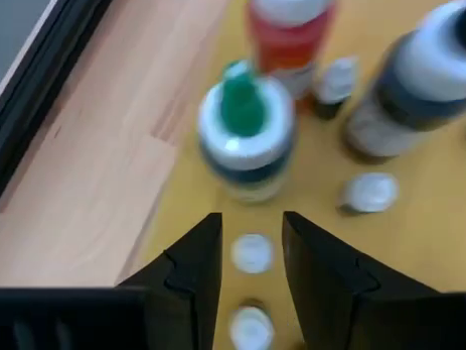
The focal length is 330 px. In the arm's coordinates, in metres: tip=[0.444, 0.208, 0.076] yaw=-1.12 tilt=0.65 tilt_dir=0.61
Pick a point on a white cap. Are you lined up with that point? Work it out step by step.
White cap: pixel (288, 6)
Going straight down, the gripper lands at: (257, 237)
Gap right in the image ≈ 0.014 m
Gap up in the image ≈ 0.070 m
Image right, in the arm's axes = (cos(yaw), sin(yaw)) = (cos(-1.12), sin(-1.12)) = (0.436, -0.900)
Image up, in the arm's axes = (-sin(yaw), cos(yaw)) = (0.900, 0.436)
Move = gap right · image right + gap up · image up = 0.014 · (0.436, -0.900) + 0.070 · (0.900, 0.436) = (0.069, 0.018) m
Goal = tip + move = (0.444, 0.208) + (0.069, 0.018) = (0.513, 0.226) m
Distance to move = √(0.069² + 0.018²) = 0.071 m
Lined up (within 0.02 m)? 0.071 ≥ 0.02, so no
